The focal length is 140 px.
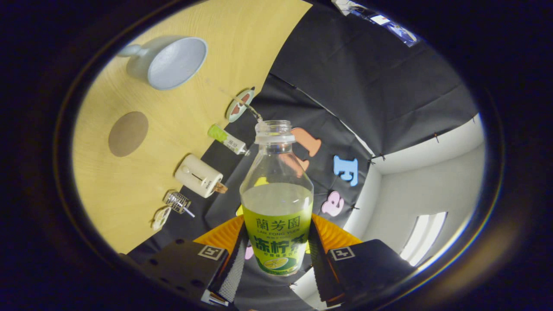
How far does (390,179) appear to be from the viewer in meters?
1.636

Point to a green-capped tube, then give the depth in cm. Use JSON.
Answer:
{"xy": [226, 138], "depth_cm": 58.6}

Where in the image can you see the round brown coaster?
(128, 133)

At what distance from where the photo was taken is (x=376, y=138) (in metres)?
1.132

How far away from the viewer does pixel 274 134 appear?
0.105 metres

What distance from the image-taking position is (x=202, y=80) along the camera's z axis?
299mm

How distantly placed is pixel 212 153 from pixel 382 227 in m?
2.206

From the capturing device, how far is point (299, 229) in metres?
0.096

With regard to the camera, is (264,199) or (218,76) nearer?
(264,199)

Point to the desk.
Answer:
[142, 172]

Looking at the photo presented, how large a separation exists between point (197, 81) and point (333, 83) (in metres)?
0.911

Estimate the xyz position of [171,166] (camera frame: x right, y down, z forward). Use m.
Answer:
(-0.459, 0.037, 0.450)

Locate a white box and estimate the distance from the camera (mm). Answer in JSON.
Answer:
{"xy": [198, 175], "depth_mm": 501}

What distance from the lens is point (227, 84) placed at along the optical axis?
467 mm

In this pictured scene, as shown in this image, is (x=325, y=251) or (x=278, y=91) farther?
(x=278, y=91)

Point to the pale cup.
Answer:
(171, 62)

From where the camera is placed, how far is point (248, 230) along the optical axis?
0.104 meters

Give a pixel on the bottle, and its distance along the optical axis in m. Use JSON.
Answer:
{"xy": [276, 198], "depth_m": 0.092}

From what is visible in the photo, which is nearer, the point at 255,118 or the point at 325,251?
the point at 325,251

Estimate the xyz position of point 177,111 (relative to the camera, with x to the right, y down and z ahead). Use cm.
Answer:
(-29.9, -15.7, 29.6)

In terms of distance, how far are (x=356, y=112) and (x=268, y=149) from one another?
117.4cm

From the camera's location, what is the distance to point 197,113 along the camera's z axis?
1.405ft

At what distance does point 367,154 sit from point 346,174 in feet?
1.409
